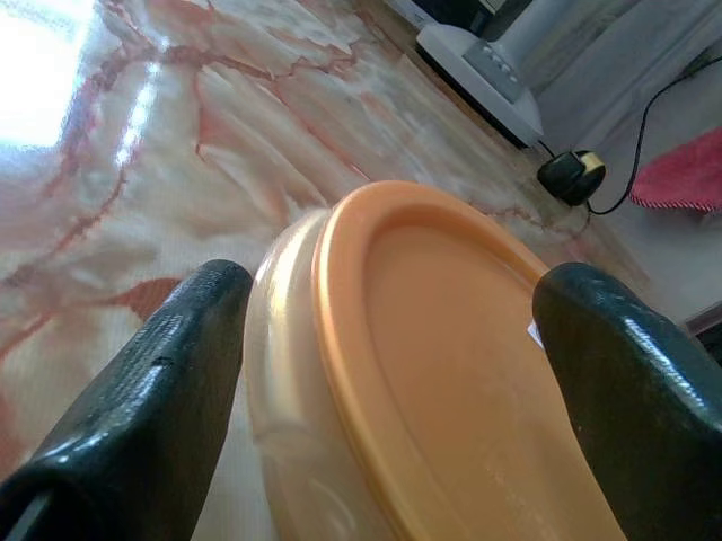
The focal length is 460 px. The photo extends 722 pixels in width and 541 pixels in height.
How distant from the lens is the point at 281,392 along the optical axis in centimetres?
7.6

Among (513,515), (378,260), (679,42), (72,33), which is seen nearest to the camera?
(513,515)

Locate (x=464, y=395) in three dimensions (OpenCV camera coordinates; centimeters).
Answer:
(2.6, 3.3, 11.8)

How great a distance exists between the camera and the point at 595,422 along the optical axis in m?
0.079

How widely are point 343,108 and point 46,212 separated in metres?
0.228

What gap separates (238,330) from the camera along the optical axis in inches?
3.68

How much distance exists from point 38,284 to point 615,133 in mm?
942

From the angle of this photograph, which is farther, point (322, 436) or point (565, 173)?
point (565, 173)

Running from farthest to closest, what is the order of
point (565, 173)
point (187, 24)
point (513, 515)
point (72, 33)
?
point (565, 173)
point (187, 24)
point (72, 33)
point (513, 515)

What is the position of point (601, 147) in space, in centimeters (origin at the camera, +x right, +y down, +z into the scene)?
(44.3, -22.8, 84.7)

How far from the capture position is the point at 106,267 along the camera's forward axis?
0.124m

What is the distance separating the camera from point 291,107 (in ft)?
0.867

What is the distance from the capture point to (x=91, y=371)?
105 millimetres

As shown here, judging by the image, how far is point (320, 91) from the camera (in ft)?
1.017

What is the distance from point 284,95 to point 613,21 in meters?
0.832

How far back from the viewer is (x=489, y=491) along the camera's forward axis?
96 millimetres

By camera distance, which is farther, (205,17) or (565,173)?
(565,173)

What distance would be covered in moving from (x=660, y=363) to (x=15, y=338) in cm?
12.4

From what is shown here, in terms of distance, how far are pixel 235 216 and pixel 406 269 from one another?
0.249 feet

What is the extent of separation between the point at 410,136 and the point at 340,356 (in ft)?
1.056

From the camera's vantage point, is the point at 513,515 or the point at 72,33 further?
the point at 72,33

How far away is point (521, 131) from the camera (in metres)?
0.640

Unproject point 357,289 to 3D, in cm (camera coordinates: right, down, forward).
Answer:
(-0.2, 0.4, 9.2)
